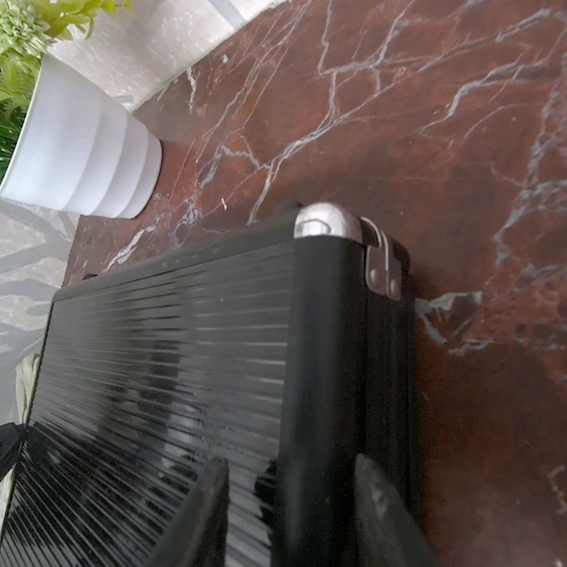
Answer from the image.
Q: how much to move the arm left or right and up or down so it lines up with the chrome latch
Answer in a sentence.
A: It needs 3 cm right and 4 cm up.
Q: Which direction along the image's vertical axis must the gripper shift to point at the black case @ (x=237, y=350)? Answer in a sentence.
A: Shift up.
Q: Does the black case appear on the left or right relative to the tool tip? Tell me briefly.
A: Left for the black case.
